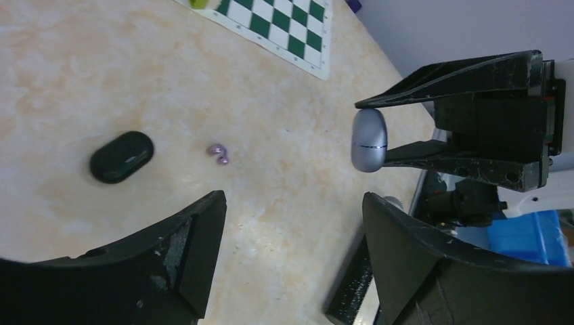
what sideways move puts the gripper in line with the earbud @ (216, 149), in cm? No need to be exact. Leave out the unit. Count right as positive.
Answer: -10
